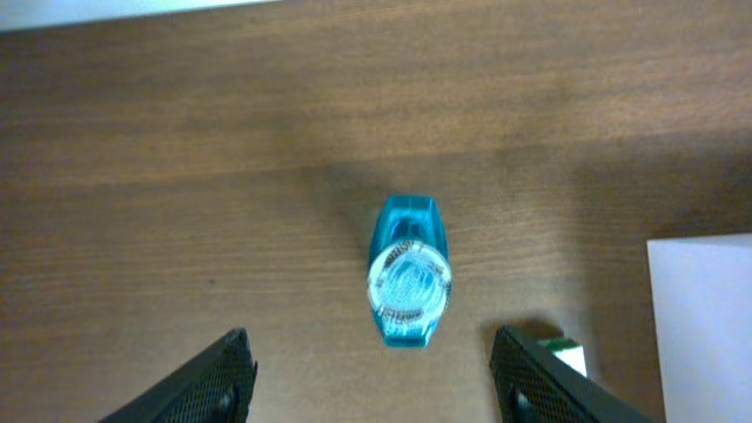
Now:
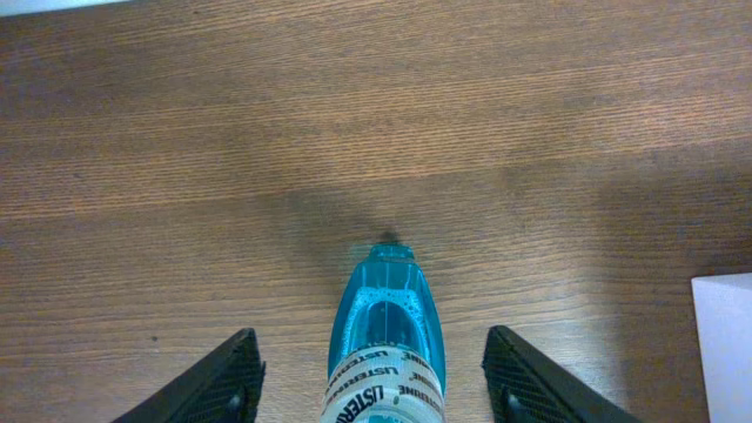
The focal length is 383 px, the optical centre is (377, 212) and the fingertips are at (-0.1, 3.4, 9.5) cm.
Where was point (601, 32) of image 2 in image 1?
[578, 42]
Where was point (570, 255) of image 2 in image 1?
[550, 221]
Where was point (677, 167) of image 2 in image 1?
[638, 152]
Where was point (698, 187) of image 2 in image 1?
[654, 168]
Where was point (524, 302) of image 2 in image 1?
[512, 258]
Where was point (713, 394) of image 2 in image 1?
[662, 337]
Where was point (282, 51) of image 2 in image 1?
[321, 52]
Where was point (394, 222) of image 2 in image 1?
[408, 190]
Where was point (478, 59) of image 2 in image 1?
[479, 62]
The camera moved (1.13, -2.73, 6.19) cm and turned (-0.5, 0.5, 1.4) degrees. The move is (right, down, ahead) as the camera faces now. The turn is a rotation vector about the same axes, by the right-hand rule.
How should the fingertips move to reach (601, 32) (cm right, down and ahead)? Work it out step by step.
In image 1: (578, 42)
Lens distortion: small
With the camera's turn undone = (578, 42) rotated by (0.5, -0.5, -1.4) degrees = (570, 34)
Disparity in x = 570 - 601 = -31 px
Pixels from centre = 570 - 377 = 193 px
Depth = (focal length · move right - pixels from centre · move ahead) / disparity = (383 · 1.13 - 193 · 6.19) / (-31) = (432.79 - 1194.67) / (-31) = -761.88 / (-31) = 24.6 cm
Right of the camera ≈ 14.6 cm
Down from the camera ≈ -11.7 cm
Offset = (right, down, depth) - fingertips = (14.6, -11.7, 24.6) - (-0.1, 3.4, 9.5) = (14.7, -15.1, 15.1) cm
Between the fingers? no
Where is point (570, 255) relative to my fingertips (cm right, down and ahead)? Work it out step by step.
In image 1: (550, 221)
Lens distortion: small
With the camera's turn undone = (550, 221) rotated by (0.5, -0.5, -1.4) degrees = (546, 213)
Disparity in y = 213 - 255 = -42 px
Pixels from centre = 213 - 212 = 1 px
Depth = (focal length · move down - pixels from centre · move ahead) / disparity = (383 · (-2.73) - 1 · 6.19) / (-42) = (-1045.59 - 6.19) / (-42) = -1051.78 / (-42) = 25.0 cm
Right of the camera = (x - centre x) · depth / focal length = (570 - 377) · 25.0 / 383 = 12.6 cm
Down from the camera = (y - centre y) · depth / focal length = (255 - 212) · 25.0 / 383 = 2.8 cm
Offset = (right, down, depth) - fingertips = (12.6, 2.8, 25.0) - (-0.1, 3.4, 9.5) = (12.7, -0.6, 15.5) cm
Between the fingers? no
